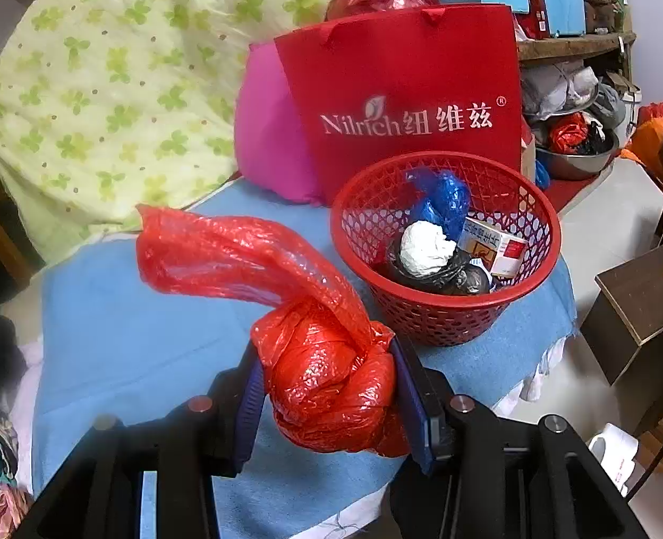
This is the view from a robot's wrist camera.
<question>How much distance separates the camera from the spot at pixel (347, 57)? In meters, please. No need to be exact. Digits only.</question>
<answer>0.35</answer>
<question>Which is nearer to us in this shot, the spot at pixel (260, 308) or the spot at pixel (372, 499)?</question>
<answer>spot at pixel (372, 499)</answer>
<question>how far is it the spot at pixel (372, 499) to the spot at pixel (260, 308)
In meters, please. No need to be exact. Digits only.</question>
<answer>0.30</answer>
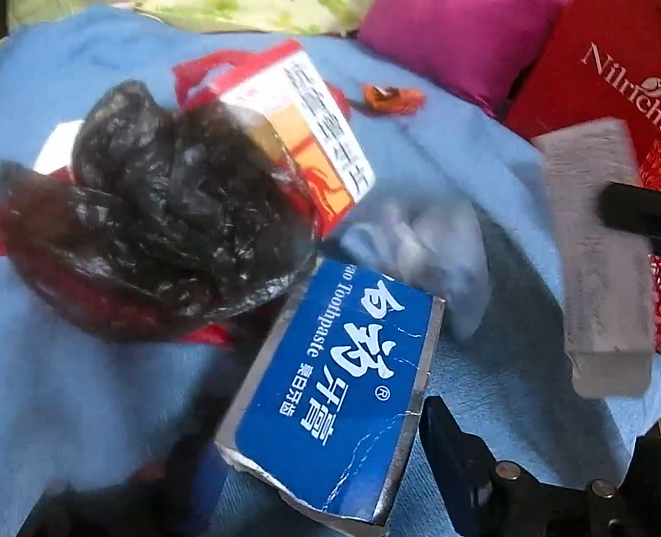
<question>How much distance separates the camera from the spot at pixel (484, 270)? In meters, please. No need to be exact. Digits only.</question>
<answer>0.19</answer>
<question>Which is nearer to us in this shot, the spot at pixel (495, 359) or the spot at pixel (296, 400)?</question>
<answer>spot at pixel (296, 400)</answer>
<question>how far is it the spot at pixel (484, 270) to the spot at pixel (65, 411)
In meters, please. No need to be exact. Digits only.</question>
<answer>0.22</answer>
